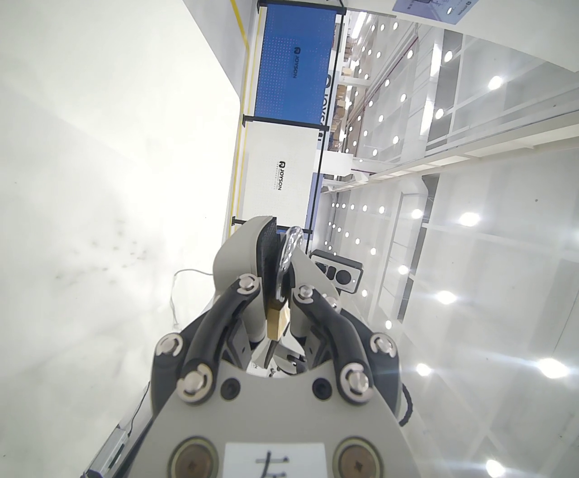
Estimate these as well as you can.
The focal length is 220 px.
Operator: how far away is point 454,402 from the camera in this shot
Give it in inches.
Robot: 223.5 in
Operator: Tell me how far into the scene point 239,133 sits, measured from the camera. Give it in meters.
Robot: 2.843 m
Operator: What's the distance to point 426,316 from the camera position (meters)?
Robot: 6.787 m
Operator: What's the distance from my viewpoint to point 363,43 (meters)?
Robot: 7.714 m
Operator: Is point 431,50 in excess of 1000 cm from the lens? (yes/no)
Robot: No
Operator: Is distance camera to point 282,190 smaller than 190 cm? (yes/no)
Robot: No
